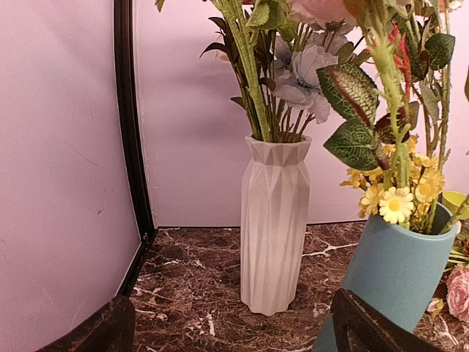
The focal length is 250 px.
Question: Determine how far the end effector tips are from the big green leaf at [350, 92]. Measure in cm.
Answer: 10.5

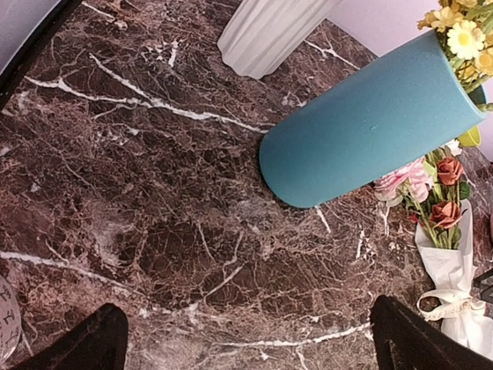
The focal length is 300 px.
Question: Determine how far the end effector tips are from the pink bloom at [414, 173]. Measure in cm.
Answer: 35.7

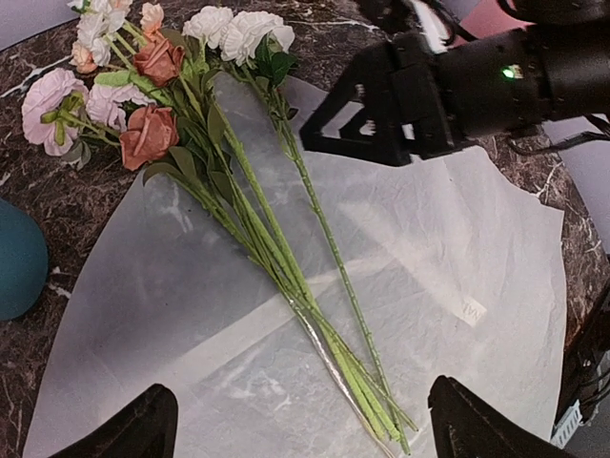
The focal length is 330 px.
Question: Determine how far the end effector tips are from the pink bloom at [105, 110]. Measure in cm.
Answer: 27.4

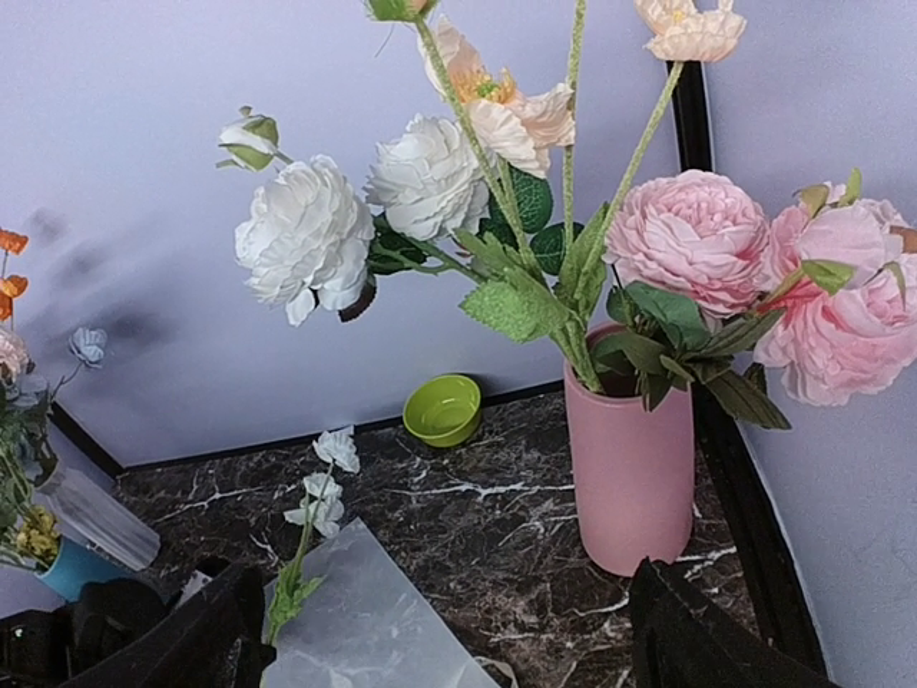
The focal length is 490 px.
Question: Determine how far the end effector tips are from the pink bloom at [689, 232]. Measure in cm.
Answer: 14.5

